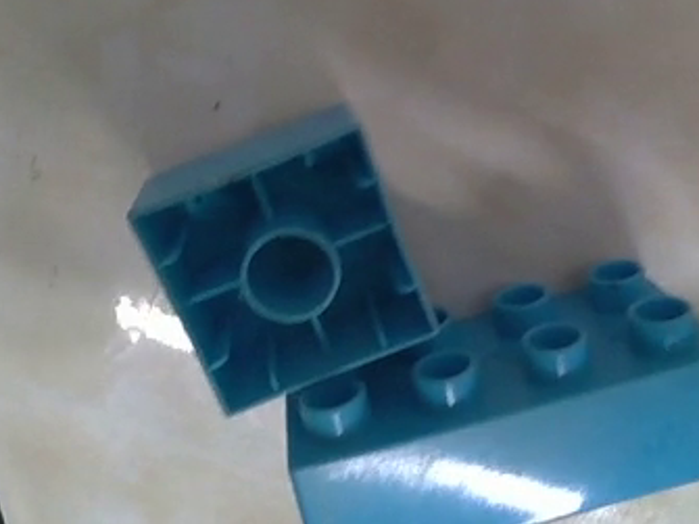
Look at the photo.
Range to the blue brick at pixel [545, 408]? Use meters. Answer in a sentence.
The distance between the camera and the blue brick at pixel [545, 408] comes out to 0.110 m.
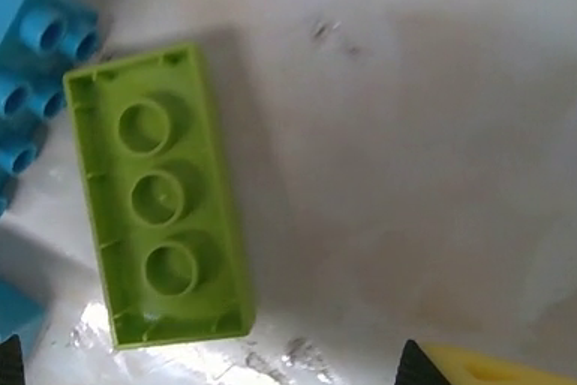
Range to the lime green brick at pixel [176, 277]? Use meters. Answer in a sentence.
The distance between the camera and the lime green brick comes out to 0.134 m.
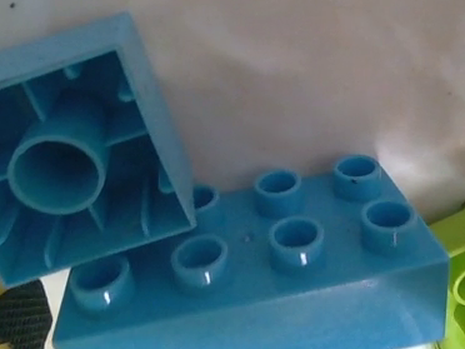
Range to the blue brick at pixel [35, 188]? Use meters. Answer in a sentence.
The distance between the camera and the blue brick at pixel [35, 188] comes out to 0.072 m.
